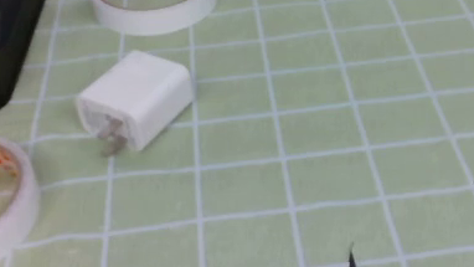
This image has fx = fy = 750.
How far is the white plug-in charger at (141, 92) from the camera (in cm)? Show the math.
Actual span ≈ 5.8 cm
Edges: (97, 134), (174, 62)
Span in the image = √((174 - 97)² + (134 - 62)²) = 105 px
Depth = focal length × actual span / span in the image = 750 × 5.8 / 105 = 41.4 cm
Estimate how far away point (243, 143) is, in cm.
40.5
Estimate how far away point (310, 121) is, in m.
0.417
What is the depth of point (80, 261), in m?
0.349
